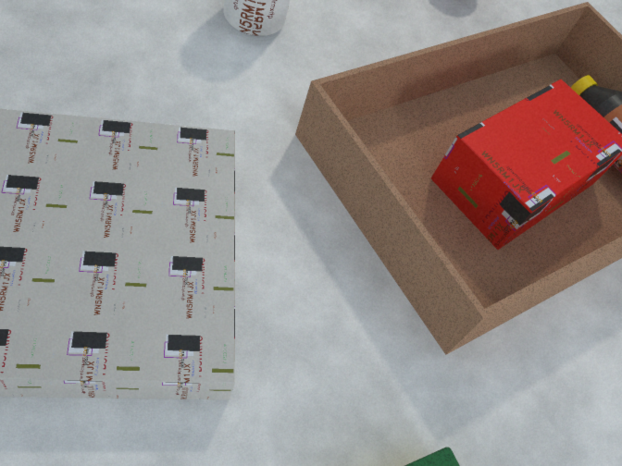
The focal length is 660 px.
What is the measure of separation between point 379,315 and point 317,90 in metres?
0.21

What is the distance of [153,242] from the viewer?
1.689 ft

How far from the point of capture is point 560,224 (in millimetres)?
667

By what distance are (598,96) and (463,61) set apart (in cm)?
15.1

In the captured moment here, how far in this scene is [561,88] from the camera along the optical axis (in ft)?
2.21

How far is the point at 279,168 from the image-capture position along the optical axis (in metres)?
0.63

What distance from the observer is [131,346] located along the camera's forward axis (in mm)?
467

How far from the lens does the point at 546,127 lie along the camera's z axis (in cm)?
63.7

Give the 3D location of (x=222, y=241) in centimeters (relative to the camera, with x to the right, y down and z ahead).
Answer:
(-7.1, 0.7, 52.9)

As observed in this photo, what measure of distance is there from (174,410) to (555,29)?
59.7 centimetres

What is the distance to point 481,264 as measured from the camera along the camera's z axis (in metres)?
0.62

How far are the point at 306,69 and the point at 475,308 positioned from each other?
13.31 inches

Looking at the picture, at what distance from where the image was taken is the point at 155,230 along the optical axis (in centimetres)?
52.1

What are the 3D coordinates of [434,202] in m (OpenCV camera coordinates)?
(0.121, -0.030, 0.647)

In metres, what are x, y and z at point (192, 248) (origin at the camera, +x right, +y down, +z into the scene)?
(-0.094, 0.012, 0.520)

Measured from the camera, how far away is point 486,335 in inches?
22.92

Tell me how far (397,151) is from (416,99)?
0.08 metres

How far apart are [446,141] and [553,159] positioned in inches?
4.63
